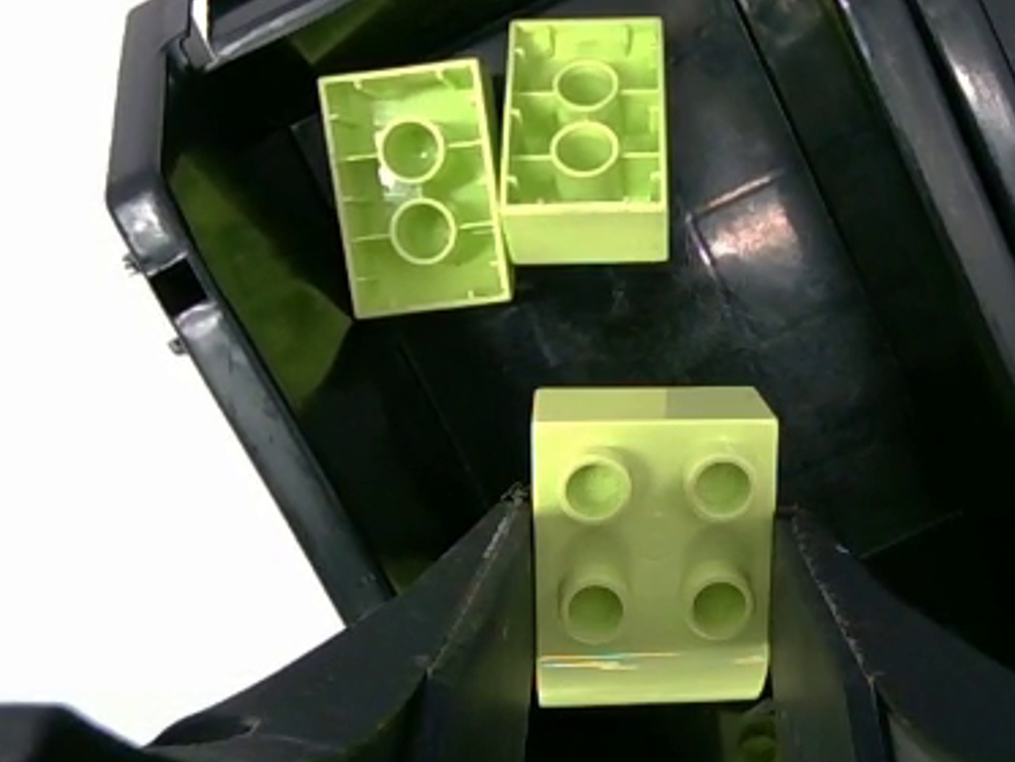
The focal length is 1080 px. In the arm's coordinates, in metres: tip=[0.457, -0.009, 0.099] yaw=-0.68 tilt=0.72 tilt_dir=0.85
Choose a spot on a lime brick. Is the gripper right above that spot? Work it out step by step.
Lime brick: at (651, 474)
Spot straight below the gripper: (652, 532)
Error right in the picture ≈ 0.000 m
Error up in the picture ≈ 0.010 m
Picture right, in the arm's axes = (cos(yaw), sin(yaw)) = (cos(-0.68), sin(-0.68)) = (0.778, -0.629)
Picture up, in the arm's axes = (-sin(yaw), cos(yaw)) = (0.629, 0.778)
Move = error right × picture right + error up × picture up = 0.000 × (0.778, -0.629) + 0.010 × (0.629, 0.778) = (0.006, 0.008) m
Target = tip + move = (0.457, -0.009) + (0.006, 0.008) = (0.463, -0.001) m
Distance to move = √(0.006² + 0.008²) = 0.010 m
Lined up (within 0.02 m)? 0.010 < 0.02, so yes
